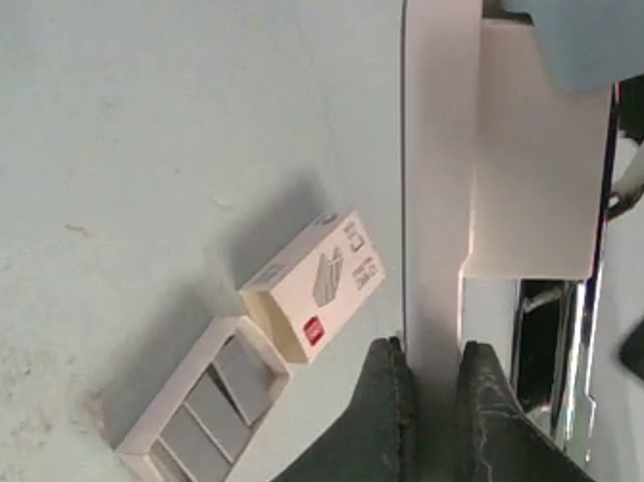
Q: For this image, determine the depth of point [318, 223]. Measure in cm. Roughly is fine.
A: Around 31 cm
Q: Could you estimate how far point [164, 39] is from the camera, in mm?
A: Around 273 mm
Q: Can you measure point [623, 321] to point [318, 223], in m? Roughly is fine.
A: Around 0.32 m
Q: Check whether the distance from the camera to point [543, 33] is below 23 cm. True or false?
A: True
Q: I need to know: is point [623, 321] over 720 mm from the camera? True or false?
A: False
